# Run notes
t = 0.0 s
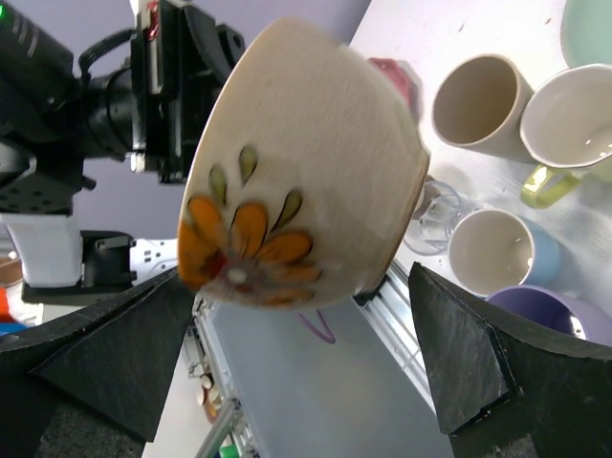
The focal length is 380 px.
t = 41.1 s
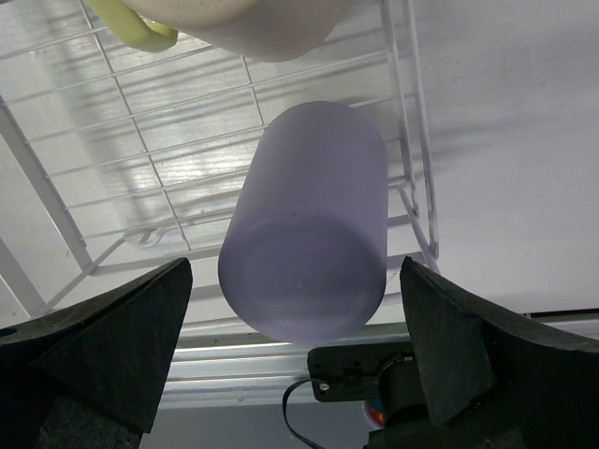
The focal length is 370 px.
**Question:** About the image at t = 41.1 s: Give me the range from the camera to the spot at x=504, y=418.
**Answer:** about 7.1 centimetres

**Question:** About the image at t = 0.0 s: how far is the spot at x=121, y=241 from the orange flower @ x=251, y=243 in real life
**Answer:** about 45.1 centimetres

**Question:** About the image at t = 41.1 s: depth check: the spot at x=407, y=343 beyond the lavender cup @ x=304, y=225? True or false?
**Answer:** true

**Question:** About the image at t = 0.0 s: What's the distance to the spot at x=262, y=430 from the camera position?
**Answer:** about 76.8 centimetres

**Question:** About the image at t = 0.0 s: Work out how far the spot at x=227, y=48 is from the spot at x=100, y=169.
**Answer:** about 54.4 centimetres

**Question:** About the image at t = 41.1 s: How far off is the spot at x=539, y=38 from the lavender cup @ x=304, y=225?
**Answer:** about 23.7 centimetres

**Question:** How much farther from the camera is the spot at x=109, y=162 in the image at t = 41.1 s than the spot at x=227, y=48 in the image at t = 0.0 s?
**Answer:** 7.4 centimetres

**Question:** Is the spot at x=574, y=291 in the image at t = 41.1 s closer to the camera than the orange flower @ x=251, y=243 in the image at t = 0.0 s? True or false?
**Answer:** false

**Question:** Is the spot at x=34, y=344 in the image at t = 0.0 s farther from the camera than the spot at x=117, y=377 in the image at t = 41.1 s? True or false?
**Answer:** false

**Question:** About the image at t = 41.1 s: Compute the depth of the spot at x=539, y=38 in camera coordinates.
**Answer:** about 24.5 centimetres

